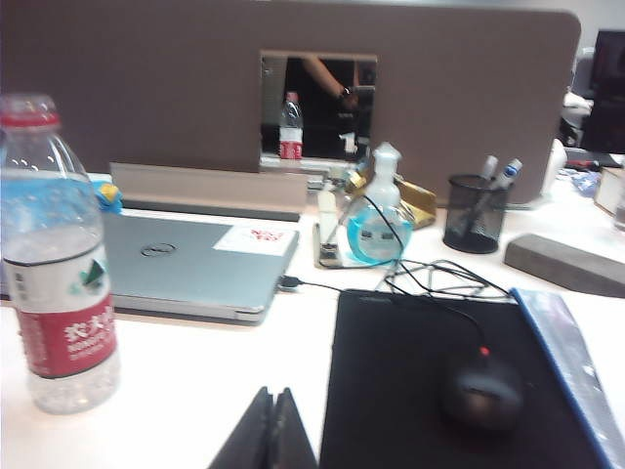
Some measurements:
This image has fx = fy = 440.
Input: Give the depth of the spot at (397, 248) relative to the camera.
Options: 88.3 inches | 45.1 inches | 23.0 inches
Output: 23.0 inches
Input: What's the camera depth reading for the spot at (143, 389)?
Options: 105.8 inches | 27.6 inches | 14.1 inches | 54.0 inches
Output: 14.1 inches
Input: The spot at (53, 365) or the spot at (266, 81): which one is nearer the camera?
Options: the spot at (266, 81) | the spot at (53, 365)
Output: the spot at (53, 365)
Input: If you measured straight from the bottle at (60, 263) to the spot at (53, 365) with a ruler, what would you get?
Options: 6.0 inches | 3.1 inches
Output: 3.1 inches
